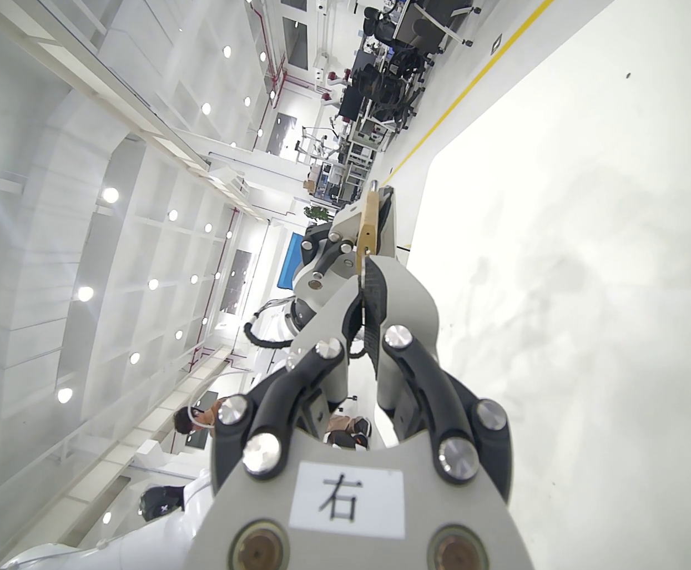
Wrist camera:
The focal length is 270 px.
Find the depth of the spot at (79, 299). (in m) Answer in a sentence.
The spot at (79, 299) appears at a camera distance of 3.36 m.
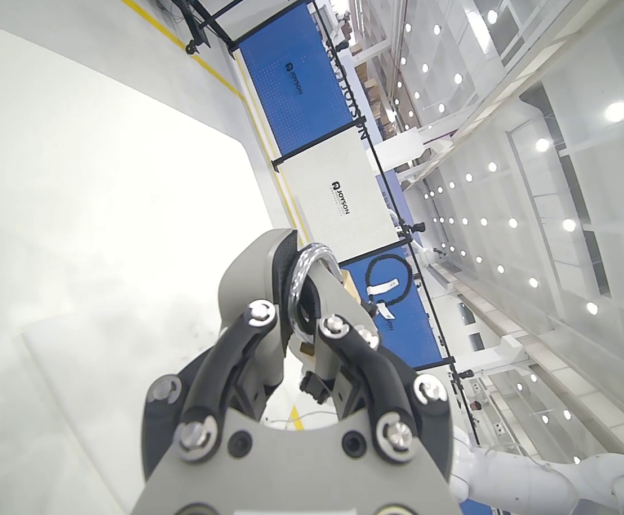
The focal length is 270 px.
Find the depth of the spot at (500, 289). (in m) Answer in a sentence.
The spot at (500, 289) appears at a camera distance of 6.00 m.
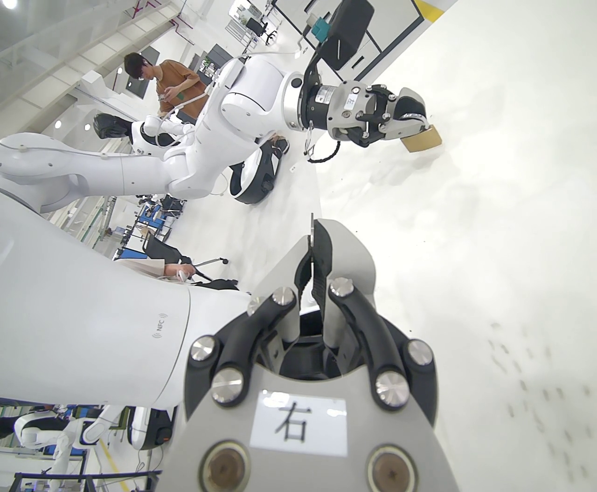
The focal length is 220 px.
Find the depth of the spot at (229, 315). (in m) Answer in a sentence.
The spot at (229, 315) appears at a camera distance of 0.41 m.
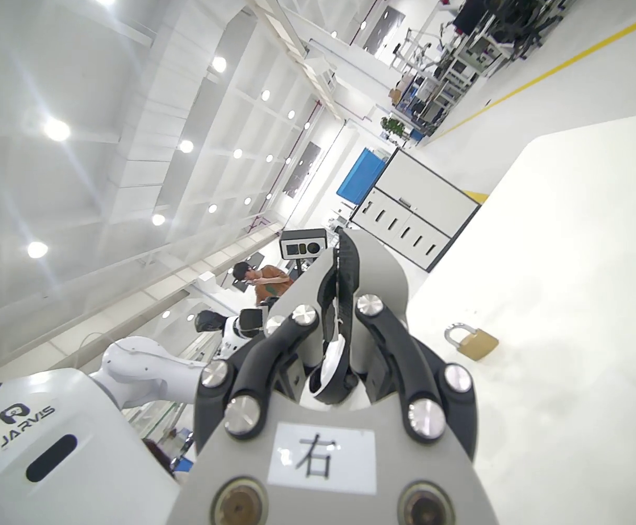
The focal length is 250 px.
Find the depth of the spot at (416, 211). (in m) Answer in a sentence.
The spot at (416, 211) appears at a camera distance of 2.21 m.
